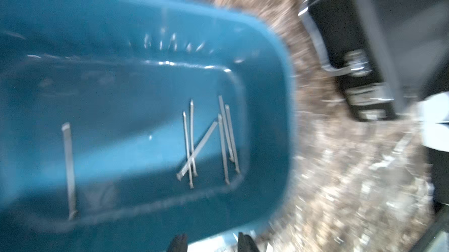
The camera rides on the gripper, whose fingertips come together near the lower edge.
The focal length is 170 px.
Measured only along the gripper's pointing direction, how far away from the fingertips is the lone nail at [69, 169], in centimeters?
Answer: around 6.1 cm
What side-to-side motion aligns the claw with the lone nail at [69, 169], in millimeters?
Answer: left by 126 mm
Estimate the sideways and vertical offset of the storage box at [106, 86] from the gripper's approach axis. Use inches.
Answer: left by 3.8 in; up by 2.5 in
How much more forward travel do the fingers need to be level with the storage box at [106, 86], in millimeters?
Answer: around 99 mm
